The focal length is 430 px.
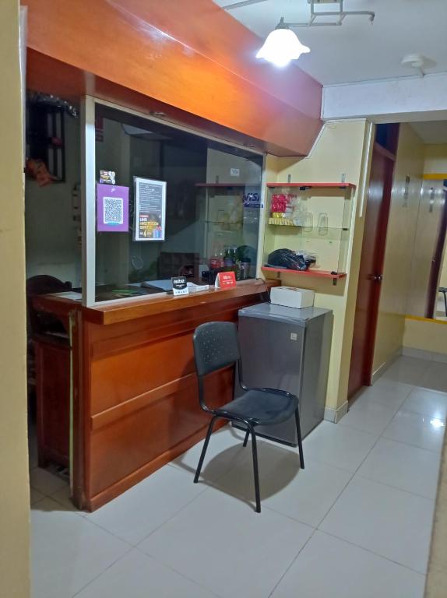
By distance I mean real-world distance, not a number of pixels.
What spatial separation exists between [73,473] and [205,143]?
2160mm

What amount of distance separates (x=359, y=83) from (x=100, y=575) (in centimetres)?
325

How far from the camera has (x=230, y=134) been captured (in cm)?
269

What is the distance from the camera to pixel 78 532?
207 centimetres

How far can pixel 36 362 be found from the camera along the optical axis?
8.12 feet

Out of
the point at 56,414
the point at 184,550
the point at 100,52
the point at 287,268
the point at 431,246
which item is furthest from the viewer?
the point at 431,246

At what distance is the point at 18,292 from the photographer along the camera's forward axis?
2.52 feet

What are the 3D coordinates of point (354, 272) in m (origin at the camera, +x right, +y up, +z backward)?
(1.03, 0.20, -3.34)

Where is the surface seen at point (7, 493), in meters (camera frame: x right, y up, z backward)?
(-0.40, -0.36, -0.79)

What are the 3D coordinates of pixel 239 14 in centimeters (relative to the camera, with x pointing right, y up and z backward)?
(8, 143, -215)

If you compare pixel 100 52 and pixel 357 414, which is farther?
pixel 357 414

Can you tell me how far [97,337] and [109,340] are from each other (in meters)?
0.08

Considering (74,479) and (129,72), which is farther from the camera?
(74,479)

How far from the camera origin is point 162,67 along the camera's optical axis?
187 centimetres

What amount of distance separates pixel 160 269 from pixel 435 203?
4.22 m

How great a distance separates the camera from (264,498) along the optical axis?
2.40 metres

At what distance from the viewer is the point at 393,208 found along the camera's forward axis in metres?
4.17

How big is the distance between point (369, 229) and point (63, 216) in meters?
2.63

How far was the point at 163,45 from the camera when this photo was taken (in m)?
1.83

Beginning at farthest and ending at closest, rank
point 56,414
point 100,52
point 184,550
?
point 56,414, point 184,550, point 100,52

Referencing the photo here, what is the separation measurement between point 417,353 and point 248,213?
3.25 m

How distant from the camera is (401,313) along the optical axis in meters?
5.19

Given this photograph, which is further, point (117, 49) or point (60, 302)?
point (60, 302)
